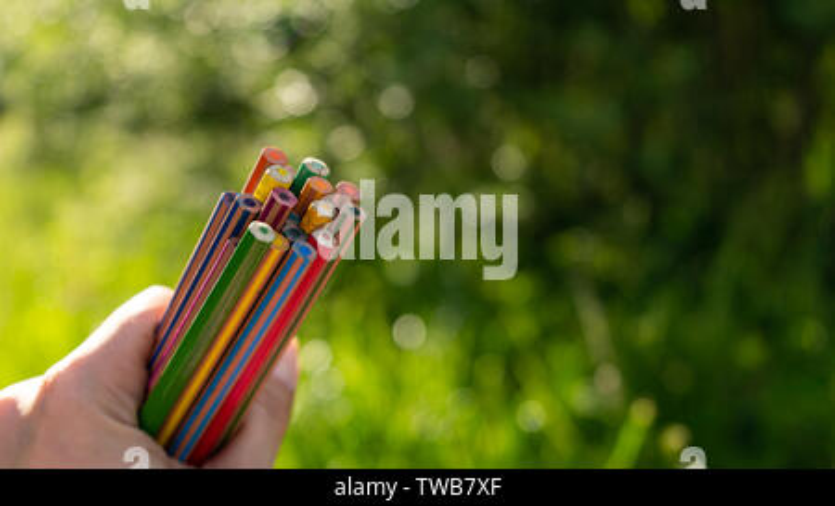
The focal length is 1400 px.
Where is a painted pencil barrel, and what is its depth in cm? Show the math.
Pixel: (264, 354)
Opposite edges: (197, 462), (331, 236)
Size in pixels = √((331 - 197)² + (462 - 236)²) = 263 px
True size ≈ 7.8 cm
Depth = focal length · true size / size in pixels = 1400 · 7.8 / 263 = 41.5 cm
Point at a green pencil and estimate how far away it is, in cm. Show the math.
Pixel: (206, 325)
Opposite edges: (145, 429), (266, 225)
Size in pixels = √((266 - 145)² + (429 - 225)²) = 237 px
True size ≈ 6.7 cm
Depth = focal length · true size / size in pixels = 1400 · 6.7 / 237 = 39.6 cm
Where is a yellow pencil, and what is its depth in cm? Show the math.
Pixel: (223, 338)
Opposite edges: (160, 443), (284, 238)
Size in pixels = √((284 - 160)² + (443 - 238)²) = 240 px
True size ≈ 6.8 cm
Depth = focal length · true size / size in pixels = 1400 · 6.8 / 240 = 39.7 cm
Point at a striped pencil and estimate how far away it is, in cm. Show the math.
Pixel: (305, 308)
Opposite edges: (223, 443), (360, 208)
Size in pixels = √((360 - 223)² + (443 - 208)²) = 272 px
True size ≈ 7.6 cm
Depth = focal length · true size / size in pixels = 1400 · 7.6 / 272 = 39.1 cm
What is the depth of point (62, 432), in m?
0.40
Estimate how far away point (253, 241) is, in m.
0.38
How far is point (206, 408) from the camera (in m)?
0.42
